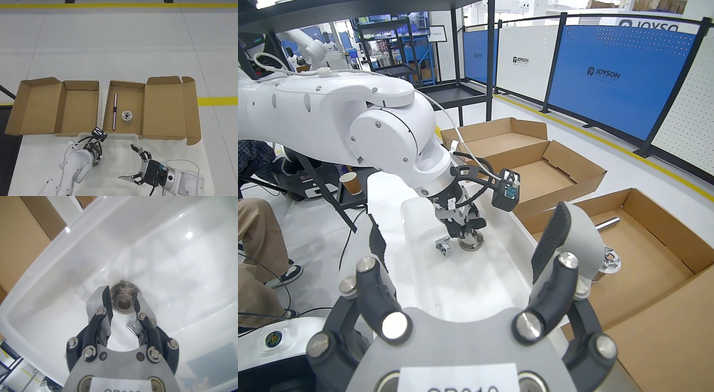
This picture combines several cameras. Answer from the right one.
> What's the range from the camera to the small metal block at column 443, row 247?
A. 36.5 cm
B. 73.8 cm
A. 36.5 cm
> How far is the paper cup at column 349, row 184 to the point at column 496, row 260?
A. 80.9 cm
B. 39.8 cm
A. 80.9 cm
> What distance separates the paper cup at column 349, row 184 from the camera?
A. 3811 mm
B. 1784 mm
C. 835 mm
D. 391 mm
C. 835 mm
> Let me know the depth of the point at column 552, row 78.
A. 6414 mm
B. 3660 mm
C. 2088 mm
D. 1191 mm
C. 2088 mm
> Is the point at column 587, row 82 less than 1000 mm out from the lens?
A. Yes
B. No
B. No
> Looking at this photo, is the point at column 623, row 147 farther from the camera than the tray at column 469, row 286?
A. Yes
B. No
A. Yes
